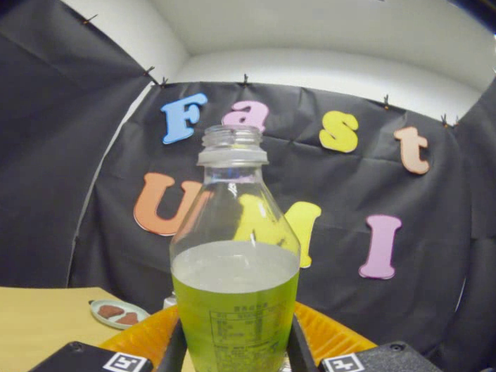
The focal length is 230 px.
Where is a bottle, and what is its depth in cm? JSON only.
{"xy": [235, 242], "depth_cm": 9.2}
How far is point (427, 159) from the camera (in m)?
0.734
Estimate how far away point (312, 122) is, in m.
0.948
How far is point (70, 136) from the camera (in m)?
0.843
